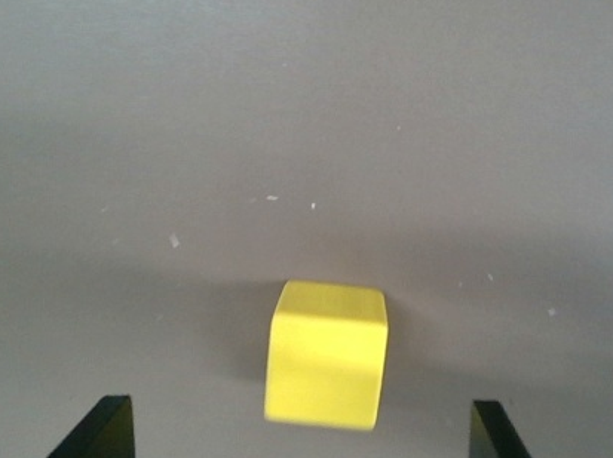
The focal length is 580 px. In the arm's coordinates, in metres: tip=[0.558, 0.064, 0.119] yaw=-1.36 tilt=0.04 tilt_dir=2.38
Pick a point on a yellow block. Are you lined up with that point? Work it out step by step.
Yellow block: at (330, 328)
Going straight down, the gripper lands at: (324, 316)
Gap right in the image ≈ 0.002 m
Gap up in the image ≈ -0.004 m
Image right, in the arm's axes = (cos(yaw), sin(yaw)) = (cos(-1.36), sin(-1.36)) = (0.209, -0.978)
Image up, in the arm's axes = (-sin(yaw), cos(yaw)) = (0.978, 0.209)
Move = gap right × image right + gap up × image up = 0.002 × (0.209, -0.978) + (-0.004) × (0.978, 0.209) = (-0.003, -0.003) m
Goal = tip + move = (0.558, 0.064) + (-0.003, -0.003) = (0.555, 0.061) m
Length of the move = √((-0.003)² + (-0.003)²) = 0.004 m
Lined up (within 0.02 m)? 0.004 < 0.02, so yes
